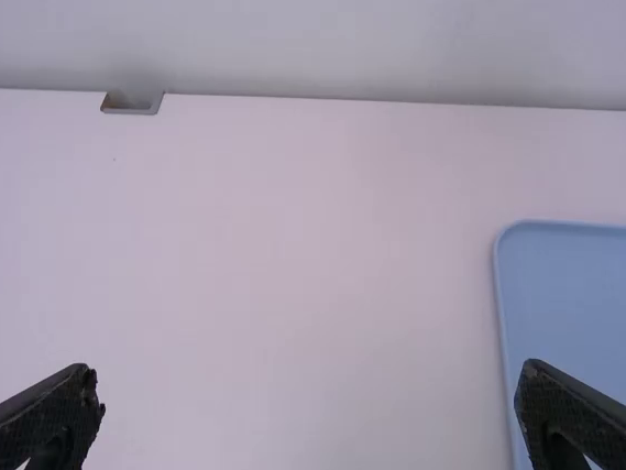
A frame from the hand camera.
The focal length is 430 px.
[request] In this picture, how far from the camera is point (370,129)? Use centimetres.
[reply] 42.5 centimetres
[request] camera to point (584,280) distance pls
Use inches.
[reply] 13.5 inches
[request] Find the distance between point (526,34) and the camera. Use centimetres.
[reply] 38.8 centimetres
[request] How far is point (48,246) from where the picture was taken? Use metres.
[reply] 0.374 metres
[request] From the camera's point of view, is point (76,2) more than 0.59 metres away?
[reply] No
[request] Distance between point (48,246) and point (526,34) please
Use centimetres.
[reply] 46.7 centimetres
